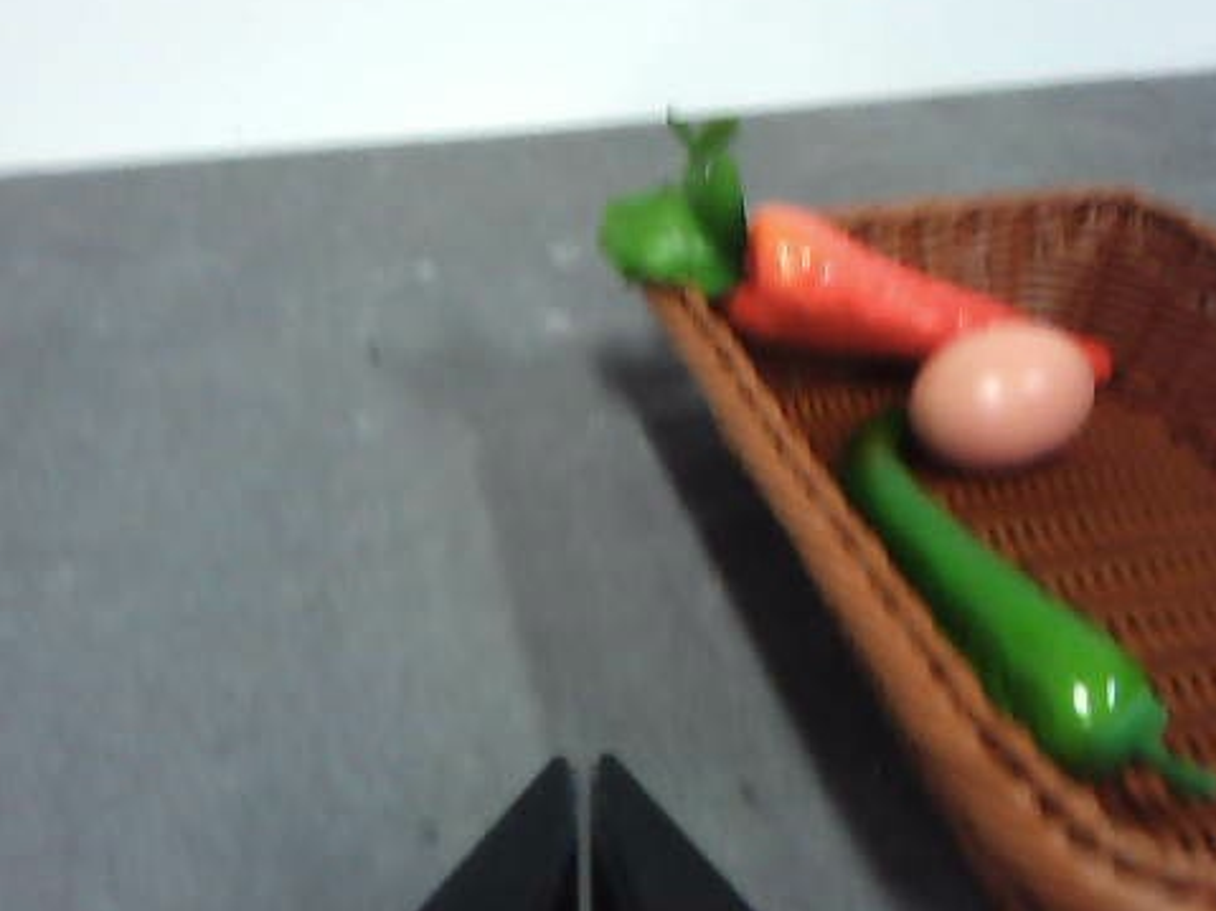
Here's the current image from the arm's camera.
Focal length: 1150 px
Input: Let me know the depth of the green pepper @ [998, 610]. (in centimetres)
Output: 27.0 centimetres.
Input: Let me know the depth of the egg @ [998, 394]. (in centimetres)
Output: 34.6 centimetres.
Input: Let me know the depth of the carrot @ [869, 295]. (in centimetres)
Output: 37.1 centimetres.
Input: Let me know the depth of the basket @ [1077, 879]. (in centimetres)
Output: 17.9 centimetres.
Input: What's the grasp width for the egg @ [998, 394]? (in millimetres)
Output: 55 millimetres.
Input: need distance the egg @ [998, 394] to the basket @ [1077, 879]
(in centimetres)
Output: 19.6 centimetres.
